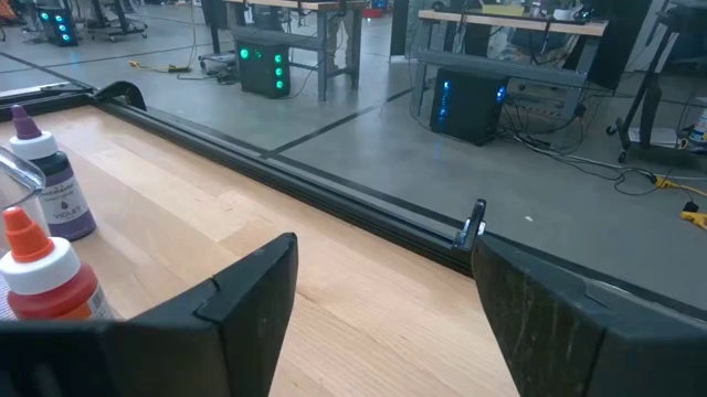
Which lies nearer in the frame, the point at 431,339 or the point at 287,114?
the point at 431,339

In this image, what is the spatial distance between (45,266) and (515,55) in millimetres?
2965

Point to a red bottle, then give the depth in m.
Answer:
(43, 274), 0.166 m

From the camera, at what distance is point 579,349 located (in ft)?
0.208

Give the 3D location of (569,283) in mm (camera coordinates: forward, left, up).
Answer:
(73, -45, -18)

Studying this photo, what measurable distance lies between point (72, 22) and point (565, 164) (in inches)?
258.02

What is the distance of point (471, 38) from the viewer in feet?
8.817

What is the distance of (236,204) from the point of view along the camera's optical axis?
1.232 feet

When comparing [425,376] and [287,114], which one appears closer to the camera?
[425,376]

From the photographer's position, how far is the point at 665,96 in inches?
133.37

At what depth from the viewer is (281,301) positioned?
89mm

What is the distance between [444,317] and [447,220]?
163.2cm

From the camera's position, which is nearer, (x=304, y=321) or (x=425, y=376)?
(x=425, y=376)

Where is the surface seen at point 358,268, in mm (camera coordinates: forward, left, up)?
(297, -5, -60)

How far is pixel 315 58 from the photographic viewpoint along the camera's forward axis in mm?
3544

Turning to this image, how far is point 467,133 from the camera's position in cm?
257.4

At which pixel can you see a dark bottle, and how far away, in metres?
(71, 203), 0.309 metres

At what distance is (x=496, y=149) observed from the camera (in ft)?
8.578

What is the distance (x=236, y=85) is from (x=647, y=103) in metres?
3.565
